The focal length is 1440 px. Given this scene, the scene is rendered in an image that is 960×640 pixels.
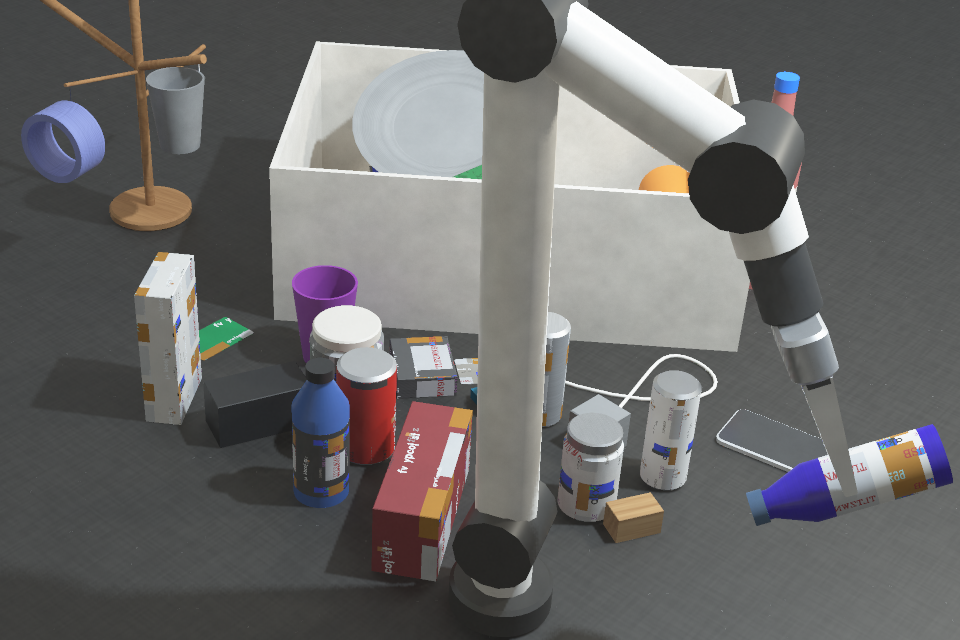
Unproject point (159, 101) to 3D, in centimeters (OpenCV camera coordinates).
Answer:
(-41.7, -28.4, 187.4)

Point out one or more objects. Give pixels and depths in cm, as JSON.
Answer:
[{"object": "box", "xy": [168, 337], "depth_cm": 160.3}]

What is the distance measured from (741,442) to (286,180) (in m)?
0.629

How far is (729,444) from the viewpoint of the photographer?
5.521ft

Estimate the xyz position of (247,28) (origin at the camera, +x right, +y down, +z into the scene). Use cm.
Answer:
(-43.2, -54.2, 267.5)

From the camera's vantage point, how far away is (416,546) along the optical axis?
145.4cm

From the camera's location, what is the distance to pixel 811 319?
1.171m

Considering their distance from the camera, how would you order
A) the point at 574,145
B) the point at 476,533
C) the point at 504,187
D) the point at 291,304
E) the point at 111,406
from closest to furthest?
the point at 504,187, the point at 476,533, the point at 111,406, the point at 291,304, the point at 574,145

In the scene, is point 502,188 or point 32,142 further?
point 32,142

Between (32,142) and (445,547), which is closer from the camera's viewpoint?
(445,547)

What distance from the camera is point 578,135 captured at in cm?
213.2

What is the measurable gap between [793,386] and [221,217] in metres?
0.847

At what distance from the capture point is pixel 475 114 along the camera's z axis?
1970 millimetres

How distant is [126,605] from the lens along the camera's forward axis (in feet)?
4.675

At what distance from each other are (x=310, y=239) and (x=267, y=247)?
236mm

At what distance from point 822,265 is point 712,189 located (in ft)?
3.189

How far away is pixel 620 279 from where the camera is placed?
180.7 centimetres

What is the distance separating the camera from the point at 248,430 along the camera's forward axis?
1643mm
